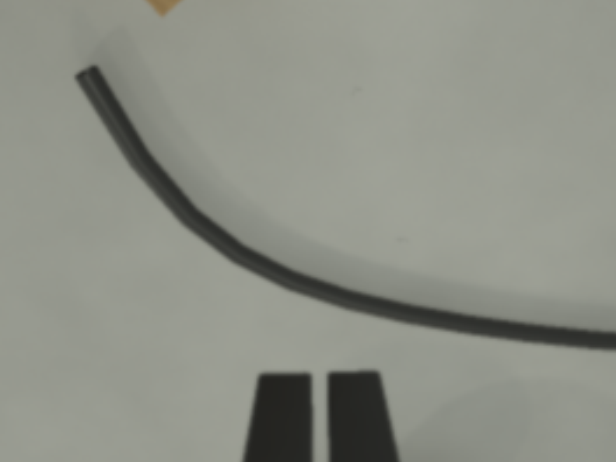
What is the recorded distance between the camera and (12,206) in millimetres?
215

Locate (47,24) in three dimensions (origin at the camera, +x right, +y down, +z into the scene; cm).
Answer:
(-6.7, -5.3, 18.5)

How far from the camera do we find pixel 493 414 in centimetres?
26.4

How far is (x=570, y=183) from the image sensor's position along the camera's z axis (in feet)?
0.686

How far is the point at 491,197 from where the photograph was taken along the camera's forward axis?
21.2 centimetres

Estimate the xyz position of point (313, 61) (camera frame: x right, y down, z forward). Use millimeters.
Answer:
(2, -45, 190)

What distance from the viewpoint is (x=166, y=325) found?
240mm

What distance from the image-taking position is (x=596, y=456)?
27.7 centimetres

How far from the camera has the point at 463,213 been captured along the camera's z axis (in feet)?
0.706

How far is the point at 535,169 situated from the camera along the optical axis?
0.207m

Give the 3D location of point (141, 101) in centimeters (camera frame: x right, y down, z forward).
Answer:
(-4.6, -3.6, 19.6)

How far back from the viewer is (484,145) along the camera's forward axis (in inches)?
7.98
